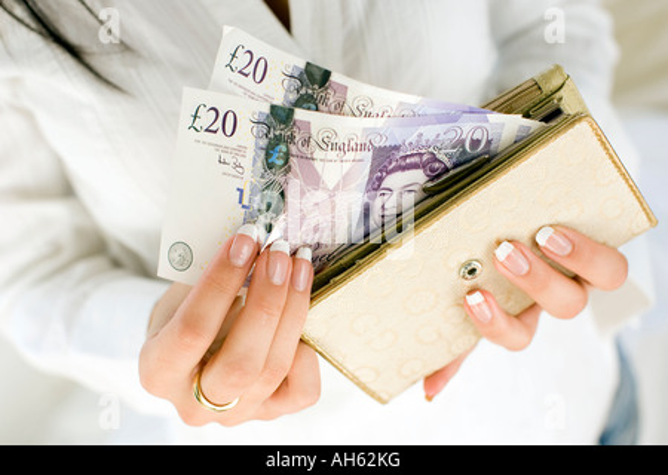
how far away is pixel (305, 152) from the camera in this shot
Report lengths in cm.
Approx. 24.7 centimetres
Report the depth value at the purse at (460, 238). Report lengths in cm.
Approx. 25.1 centimetres
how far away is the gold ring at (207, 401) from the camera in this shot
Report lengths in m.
Approx. 0.255 metres
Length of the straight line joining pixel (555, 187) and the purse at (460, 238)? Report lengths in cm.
Approx. 4.0 centimetres
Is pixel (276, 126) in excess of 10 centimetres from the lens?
Yep
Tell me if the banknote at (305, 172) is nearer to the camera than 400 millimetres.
Yep
